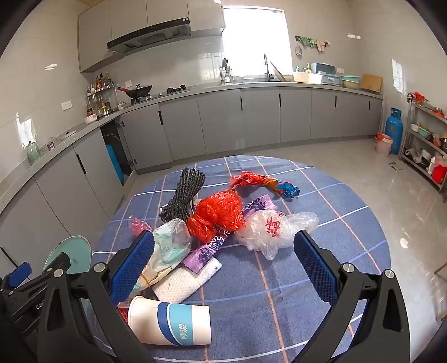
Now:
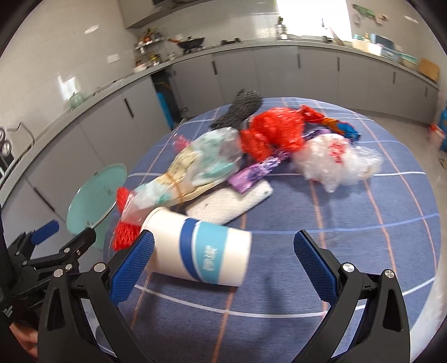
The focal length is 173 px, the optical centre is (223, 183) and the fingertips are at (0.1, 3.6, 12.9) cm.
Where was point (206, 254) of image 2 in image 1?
[180, 329]
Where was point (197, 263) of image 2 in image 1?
[174, 334]
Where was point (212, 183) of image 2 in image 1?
[170, 267]
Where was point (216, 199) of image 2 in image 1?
[177, 279]
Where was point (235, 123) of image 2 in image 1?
[181, 209]
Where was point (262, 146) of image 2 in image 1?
[207, 230]
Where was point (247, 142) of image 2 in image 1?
[194, 229]
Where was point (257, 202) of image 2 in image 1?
[210, 276]
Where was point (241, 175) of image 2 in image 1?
[193, 257]
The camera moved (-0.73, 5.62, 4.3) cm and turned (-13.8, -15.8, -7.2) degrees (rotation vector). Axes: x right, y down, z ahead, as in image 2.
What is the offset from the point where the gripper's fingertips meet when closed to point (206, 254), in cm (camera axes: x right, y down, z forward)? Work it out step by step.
In image 1: (180, 329)
Lens distortion: too large to triangulate
Estimated depth ~ 12.2 cm
Right of the camera ~ -1.3 cm
Down from the camera ~ 5.3 cm
Offset = (right, down, depth) - fingertips = (-1.3, 5.3, 12.2) - (0.1, 3.6, 12.9) = (-1.4, 1.7, -0.7) cm
Would closing now pinch that exact spot? maybe
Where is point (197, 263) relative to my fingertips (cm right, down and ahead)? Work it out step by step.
In image 1: (174, 334)
Lens distortion: too large to triangulate
Estimated depth ~ 12.1 cm
Right of the camera ~ -2.0 cm
Down from the camera ~ 6.0 cm
Offset = (right, down, depth) - fingertips = (-2.0, 6.0, 12.1) - (0.1, 3.6, 12.9) = (-2.1, 2.4, -0.8) cm
Would closing now pinch that exact spot? no
